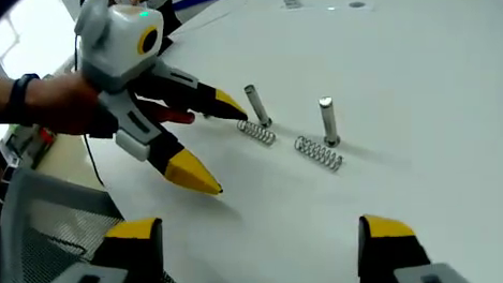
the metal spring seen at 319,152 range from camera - 22 cm.
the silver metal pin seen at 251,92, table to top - 6 cm.
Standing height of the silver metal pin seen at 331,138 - 6 cm.
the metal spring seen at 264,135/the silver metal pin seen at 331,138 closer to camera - The silver metal pin.
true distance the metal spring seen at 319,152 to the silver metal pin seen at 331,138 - 2 cm.
